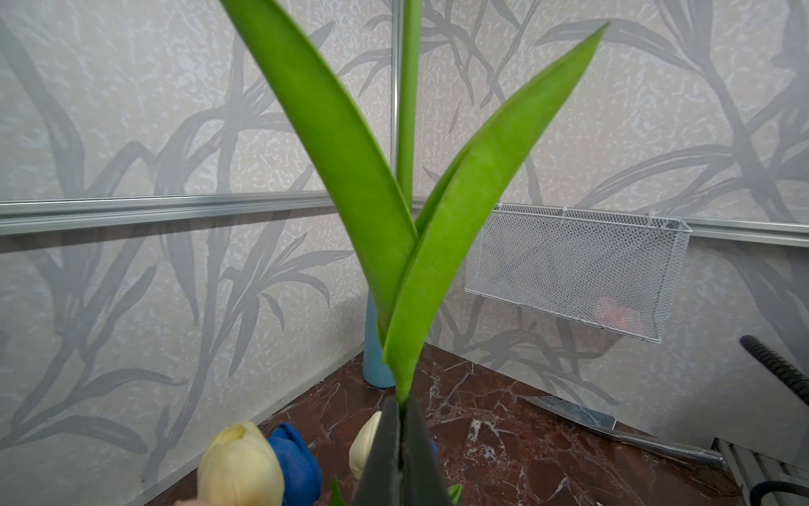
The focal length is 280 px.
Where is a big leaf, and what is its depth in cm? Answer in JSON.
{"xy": [318, 106], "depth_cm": 6.9}
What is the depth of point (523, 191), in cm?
64.4
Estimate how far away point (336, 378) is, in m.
0.65
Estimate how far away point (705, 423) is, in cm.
53.0
